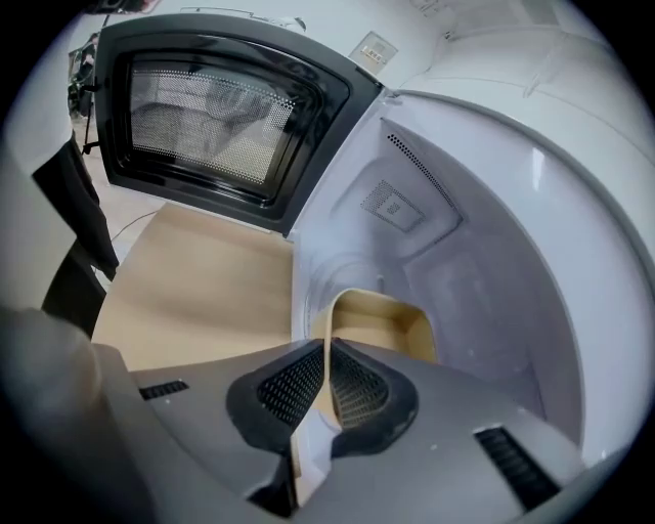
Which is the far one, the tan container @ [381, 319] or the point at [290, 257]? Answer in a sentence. The point at [290, 257] is the more distant one.
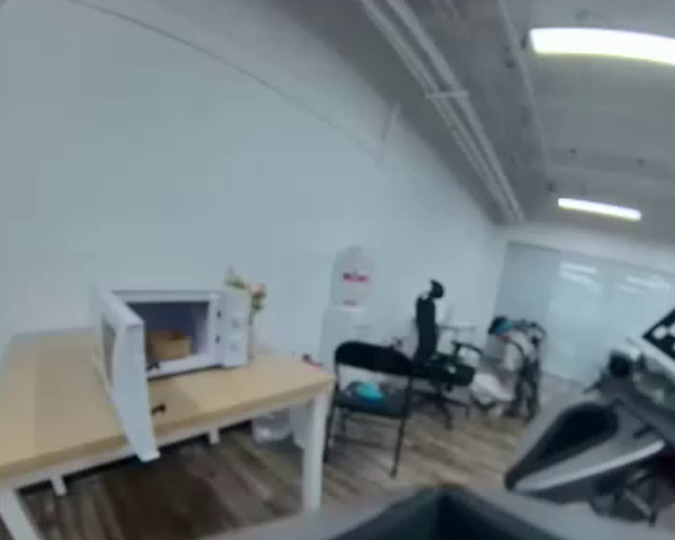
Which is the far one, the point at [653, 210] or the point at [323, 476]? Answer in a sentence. The point at [653, 210] is the more distant one.
